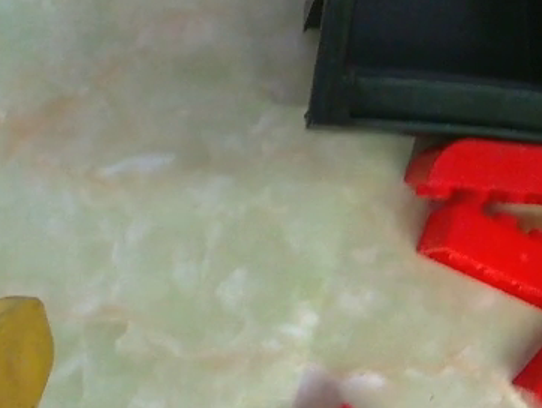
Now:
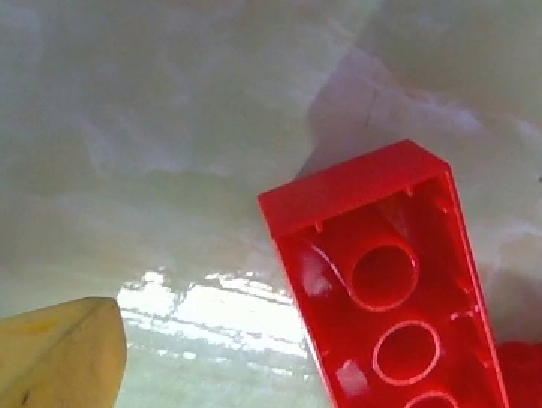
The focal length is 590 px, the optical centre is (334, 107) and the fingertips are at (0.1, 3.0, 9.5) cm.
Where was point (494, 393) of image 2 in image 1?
out of view
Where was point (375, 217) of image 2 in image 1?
out of view
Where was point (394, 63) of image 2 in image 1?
[328, 364]
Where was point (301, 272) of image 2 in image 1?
out of view
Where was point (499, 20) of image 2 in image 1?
[374, 322]
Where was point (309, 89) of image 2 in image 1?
[291, 393]
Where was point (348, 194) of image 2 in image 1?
out of view
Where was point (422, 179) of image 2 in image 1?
out of view
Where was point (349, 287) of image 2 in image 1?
out of view
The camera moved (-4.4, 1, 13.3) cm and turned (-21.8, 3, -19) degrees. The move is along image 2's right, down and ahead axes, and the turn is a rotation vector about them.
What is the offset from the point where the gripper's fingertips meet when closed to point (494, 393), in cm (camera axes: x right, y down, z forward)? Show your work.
In image 1: out of view, so can't triangulate
Depth by eye ~ 11.3 cm
Right of the camera = (x - centre x) * depth / focal length = (494 - 334) * 11.3 / 590 = 3.1 cm
Down from the camera = (y - centre y) * depth / focal length = (393 - 107) * 11.3 / 590 = 5.5 cm
From the fingertips = (right, down, depth) - fingertips = (3.1, 5.5, 11.3) - (0.1, 3.0, 9.5) = (3.0, 2.5, 1.8) cm
Between the fingers? no
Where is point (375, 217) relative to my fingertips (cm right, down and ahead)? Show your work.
In image 1: out of view, so can't triangulate
Depth by eye ~ 10.4 cm
Right of the camera = (x - centre x) * depth / focal length = (375 - 334) * 10.4 / 590 = 0.7 cm
Down from the camera = (y - centre y) * depth / focal length = (217 - 107) * 10.4 / 590 = 1.9 cm
From the fingertips = (right, down, depth) - fingertips = (0.7, 1.9, 10.4) - (0.1, 3.0, 9.5) = (0.6, -1.1, 0.9) cm
Between the fingers? maybe
